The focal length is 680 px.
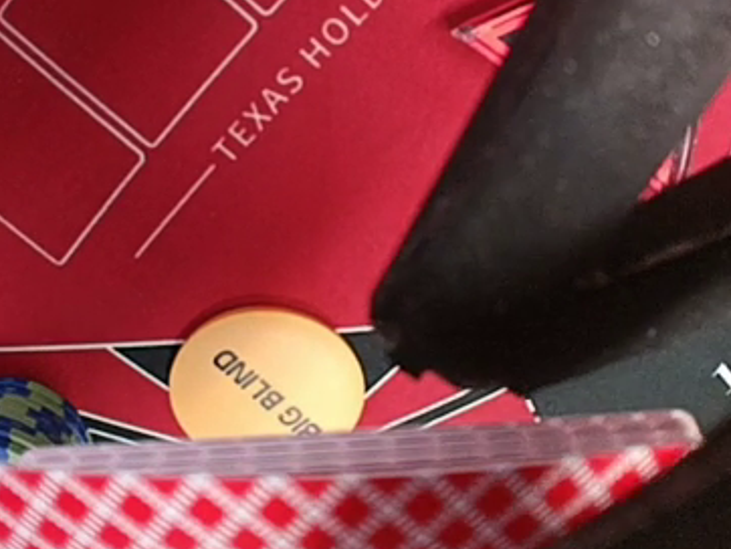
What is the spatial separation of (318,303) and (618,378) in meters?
0.09

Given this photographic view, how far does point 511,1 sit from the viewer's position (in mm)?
135

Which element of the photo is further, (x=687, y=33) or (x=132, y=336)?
(x=132, y=336)

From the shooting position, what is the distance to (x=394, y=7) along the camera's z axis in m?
0.13

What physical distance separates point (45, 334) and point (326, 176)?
0.264 feet

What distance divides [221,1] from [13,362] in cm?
10.5

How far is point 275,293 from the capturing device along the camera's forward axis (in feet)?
0.52

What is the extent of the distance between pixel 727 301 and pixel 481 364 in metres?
0.02

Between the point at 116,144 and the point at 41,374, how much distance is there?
0.07 metres

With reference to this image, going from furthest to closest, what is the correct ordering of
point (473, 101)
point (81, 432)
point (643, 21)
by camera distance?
point (81, 432), point (473, 101), point (643, 21)

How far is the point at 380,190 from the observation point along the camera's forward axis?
150 mm

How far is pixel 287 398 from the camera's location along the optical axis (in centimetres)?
16.8

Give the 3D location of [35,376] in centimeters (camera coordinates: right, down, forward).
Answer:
(-8.5, 2.8, 16.2)

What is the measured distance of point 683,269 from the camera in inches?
1.96

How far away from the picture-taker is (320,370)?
6.51 inches

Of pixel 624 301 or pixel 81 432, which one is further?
pixel 81 432

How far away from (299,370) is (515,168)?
0.426 ft

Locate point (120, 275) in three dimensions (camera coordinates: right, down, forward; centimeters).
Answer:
(-5.7, 0.1, 15.2)

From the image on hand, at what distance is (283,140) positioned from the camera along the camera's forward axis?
143mm

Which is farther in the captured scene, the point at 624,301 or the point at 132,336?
the point at 132,336

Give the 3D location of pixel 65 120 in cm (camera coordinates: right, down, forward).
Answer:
(-6.5, -3.2, 13.5)

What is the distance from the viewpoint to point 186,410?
6.55 inches

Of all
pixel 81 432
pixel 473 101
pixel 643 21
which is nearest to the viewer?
pixel 643 21
